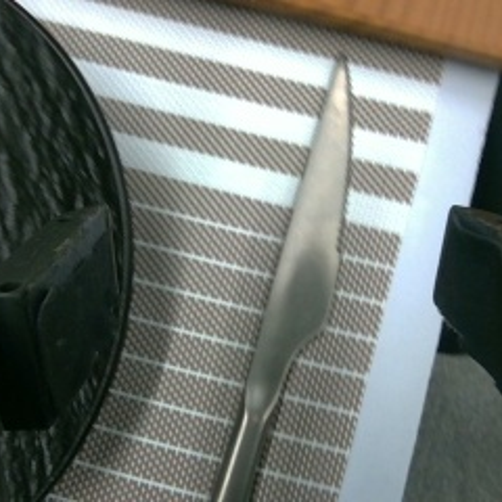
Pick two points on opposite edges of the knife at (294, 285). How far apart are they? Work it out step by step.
Actual size ≈ 2.0 cm
Opposite edges: (274, 280), (331, 295)
Apparent size = √((331 − 274)² + (295 − 280)²) = 59 px
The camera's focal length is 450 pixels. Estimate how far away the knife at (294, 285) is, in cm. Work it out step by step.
Depth = focal length × actual size / apparent size = 450 × 2.0 / 59 = 15.3 cm
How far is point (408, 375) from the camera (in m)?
0.153
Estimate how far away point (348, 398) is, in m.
0.153
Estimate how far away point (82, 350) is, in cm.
8.8
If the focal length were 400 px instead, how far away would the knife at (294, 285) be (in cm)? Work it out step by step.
Depth = focal length × actual size / apparent size = 400 × 2.0 / 59 = 13.6 cm
